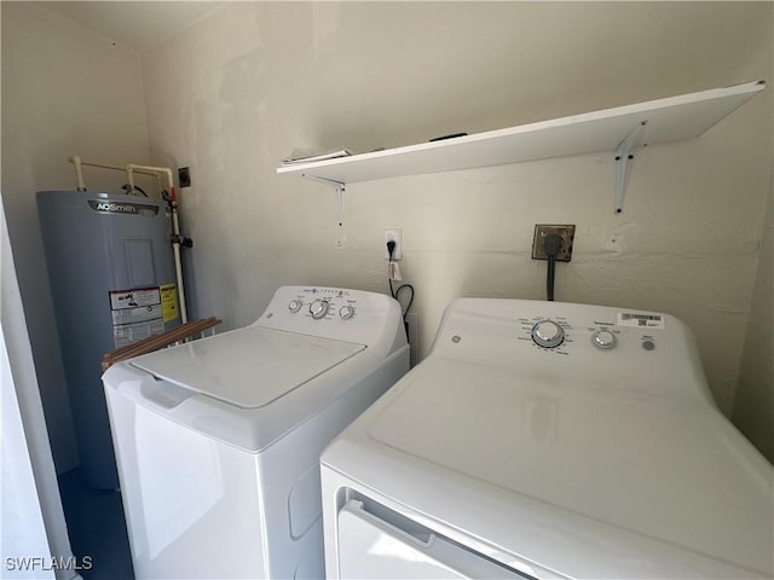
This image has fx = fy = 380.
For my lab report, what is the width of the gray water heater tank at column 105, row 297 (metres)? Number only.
0.54
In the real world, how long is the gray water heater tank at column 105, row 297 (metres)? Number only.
1.25
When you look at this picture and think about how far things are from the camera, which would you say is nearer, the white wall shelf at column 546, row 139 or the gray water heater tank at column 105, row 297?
white wall shelf
